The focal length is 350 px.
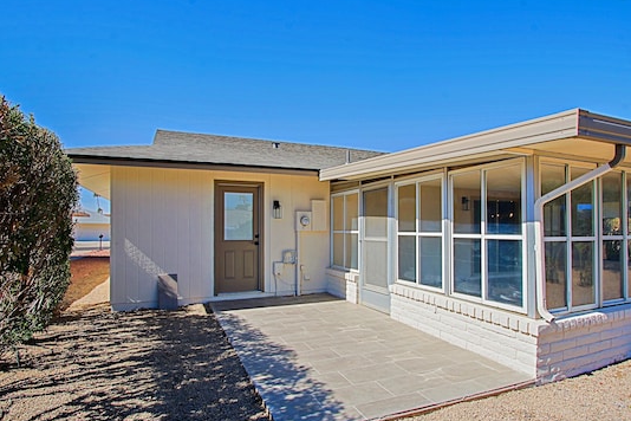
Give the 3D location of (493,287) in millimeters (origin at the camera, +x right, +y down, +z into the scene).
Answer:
(2113, 924, 4115)

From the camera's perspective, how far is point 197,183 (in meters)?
7.04

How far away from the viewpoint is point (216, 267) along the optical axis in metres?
7.36

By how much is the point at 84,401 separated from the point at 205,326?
244 cm

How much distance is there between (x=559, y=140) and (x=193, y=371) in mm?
4227

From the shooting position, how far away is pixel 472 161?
4.37m

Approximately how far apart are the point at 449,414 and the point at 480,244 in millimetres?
2125

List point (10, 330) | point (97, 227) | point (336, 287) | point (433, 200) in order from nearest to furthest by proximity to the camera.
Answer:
point (10, 330) → point (433, 200) → point (336, 287) → point (97, 227)

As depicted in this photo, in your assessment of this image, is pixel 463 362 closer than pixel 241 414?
No

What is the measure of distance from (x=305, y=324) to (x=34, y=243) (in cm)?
362

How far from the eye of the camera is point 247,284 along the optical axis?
301 inches

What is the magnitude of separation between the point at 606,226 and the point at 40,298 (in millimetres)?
7081

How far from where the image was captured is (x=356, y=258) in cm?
709

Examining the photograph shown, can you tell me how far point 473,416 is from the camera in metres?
2.80

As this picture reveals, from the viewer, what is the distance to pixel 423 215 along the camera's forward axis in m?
5.26

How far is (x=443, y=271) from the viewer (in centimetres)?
478

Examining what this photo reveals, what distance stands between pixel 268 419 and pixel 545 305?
2.99 meters

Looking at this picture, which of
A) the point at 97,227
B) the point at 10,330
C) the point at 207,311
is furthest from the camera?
the point at 97,227

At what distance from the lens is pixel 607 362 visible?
3.84 meters

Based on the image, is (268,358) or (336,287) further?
(336,287)

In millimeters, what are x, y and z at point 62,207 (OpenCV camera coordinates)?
(-3375, -31, 4720)

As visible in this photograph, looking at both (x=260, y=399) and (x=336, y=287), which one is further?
(x=336, y=287)

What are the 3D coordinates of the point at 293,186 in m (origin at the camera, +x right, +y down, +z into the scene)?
(-0.48, -0.52, 7.80)
